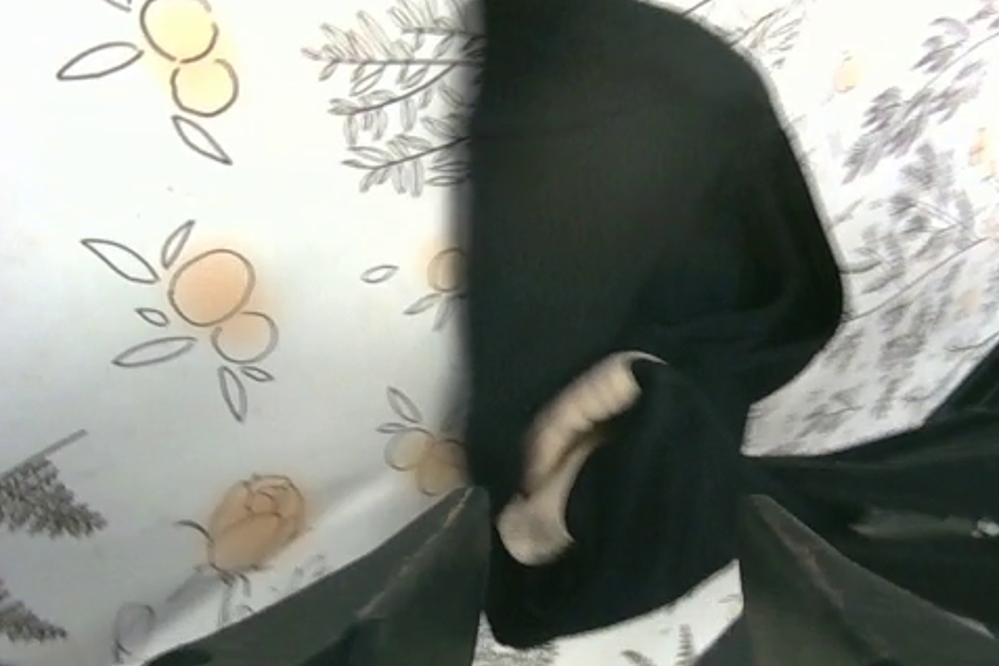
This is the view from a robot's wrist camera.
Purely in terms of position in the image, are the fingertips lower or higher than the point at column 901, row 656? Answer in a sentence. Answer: In the image, the fingertips appear higher than the point at column 901, row 656.
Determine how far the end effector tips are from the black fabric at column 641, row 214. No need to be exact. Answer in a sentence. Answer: The straight-line distance between the gripper tips and the black fabric at column 641, row 214 is 6 cm.
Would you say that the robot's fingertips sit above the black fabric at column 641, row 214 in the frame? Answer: No.
